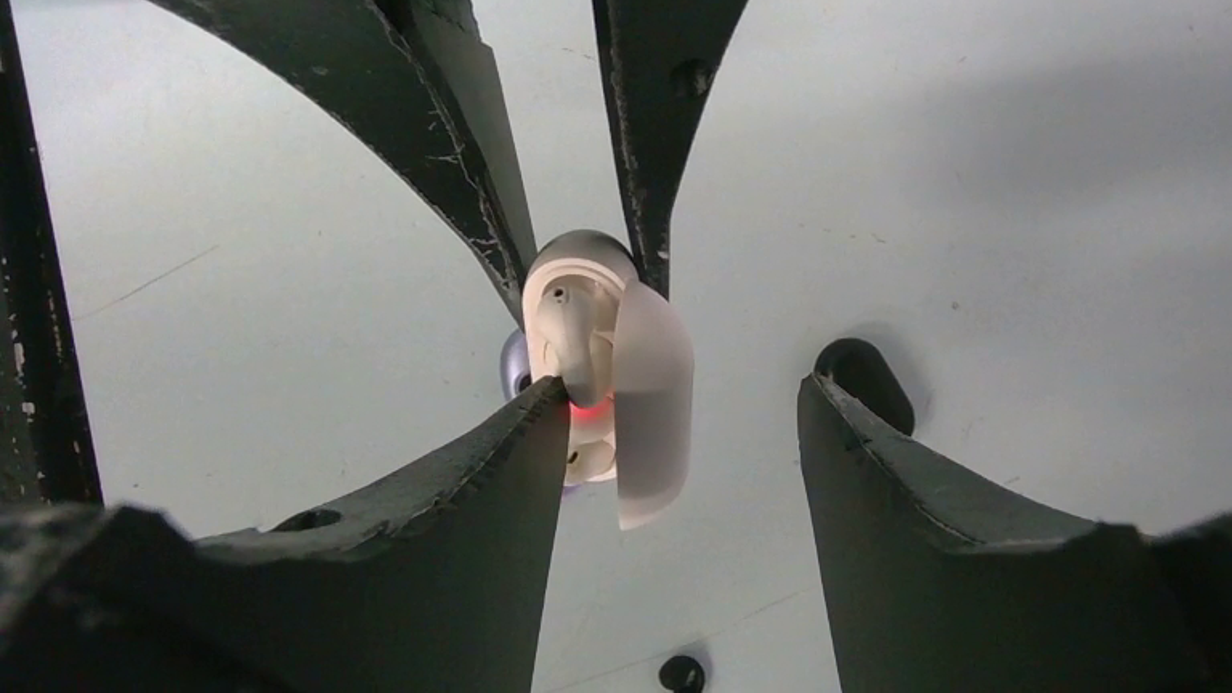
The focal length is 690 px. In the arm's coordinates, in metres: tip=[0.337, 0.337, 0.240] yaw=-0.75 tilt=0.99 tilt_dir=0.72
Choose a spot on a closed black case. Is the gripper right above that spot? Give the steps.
Closed black case: at (863, 374)
Where the gripper would land: (683, 390)
Offset right in the image ~ 0.125 m
Offset up in the image ~ 0.004 m
Image right, in the arm's axes = (cos(yaw), sin(yaw)) = (cos(-0.75), sin(-0.75)) = (0.732, -0.682)
Image up, in the arm's axes = (-sin(yaw), cos(yaw)) = (0.682, 0.732)
Move = offset right * image right + offset up * image up = 0.125 * (0.732, -0.682) + 0.004 * (0.682, 0.732) = (0.094, -0.082) m
Target = tip + move = (0.337, 0.337) + (0.094, -0.082) = (0.431, 0.255) m
Length of the move = sqrt(0.094**2 + (-0.082)**2) = 0.125 m
Lined up (within 0.02 m)? 0.125 >= 0.02, so no
